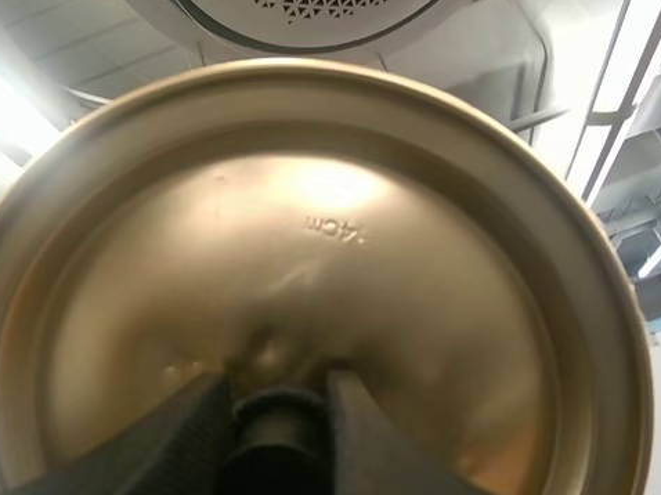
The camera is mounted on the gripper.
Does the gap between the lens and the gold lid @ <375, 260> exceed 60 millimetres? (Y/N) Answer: Y
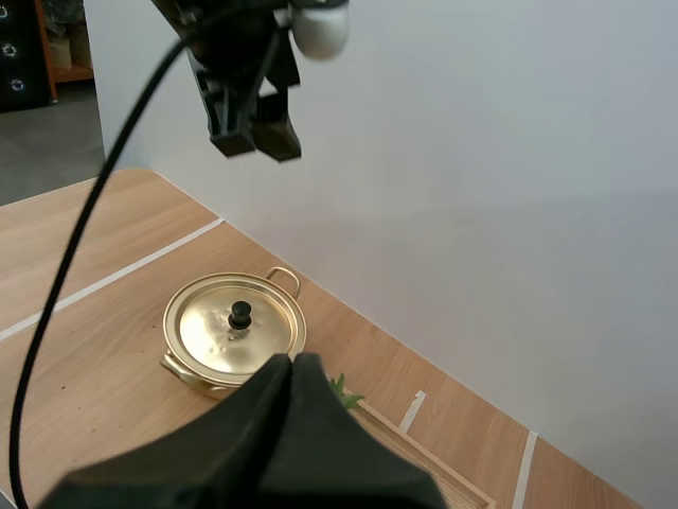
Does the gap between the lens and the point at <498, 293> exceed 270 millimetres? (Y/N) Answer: Y
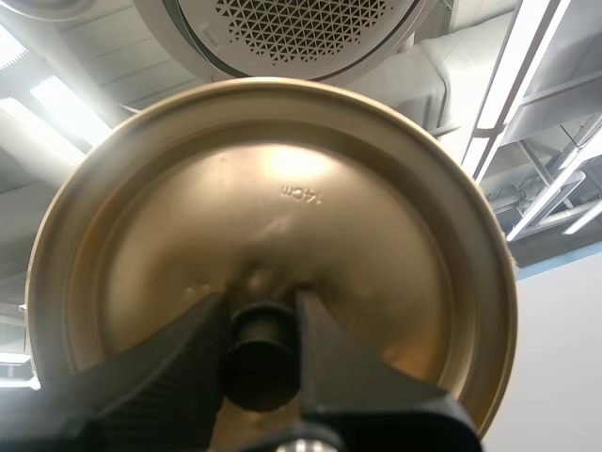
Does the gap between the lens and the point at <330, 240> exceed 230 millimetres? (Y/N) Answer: N
